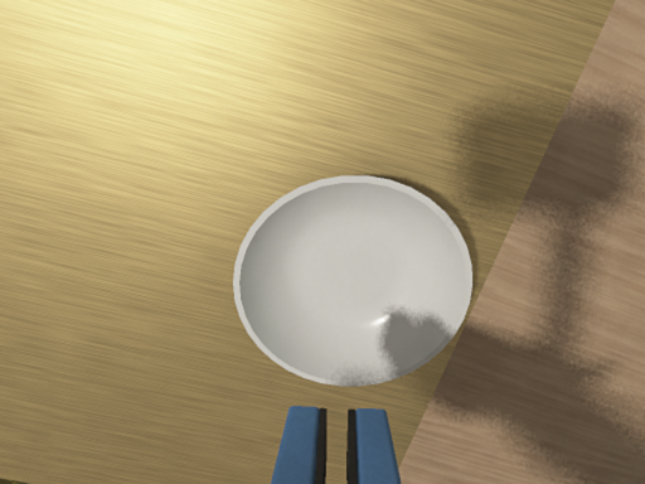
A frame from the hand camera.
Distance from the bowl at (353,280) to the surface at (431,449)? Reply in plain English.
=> Approximately 137 millimetres.
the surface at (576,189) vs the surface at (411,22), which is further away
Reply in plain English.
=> The surface at (576,189).
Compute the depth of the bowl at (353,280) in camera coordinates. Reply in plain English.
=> It's roughly 221 millimetres from the lens.
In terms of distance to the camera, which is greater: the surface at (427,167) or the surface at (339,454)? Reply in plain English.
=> The surface at (339,454), I'd say.
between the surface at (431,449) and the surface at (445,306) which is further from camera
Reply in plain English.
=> Probably the surface at (431,449).
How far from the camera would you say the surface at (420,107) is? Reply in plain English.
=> Maybe 191 millimetres.
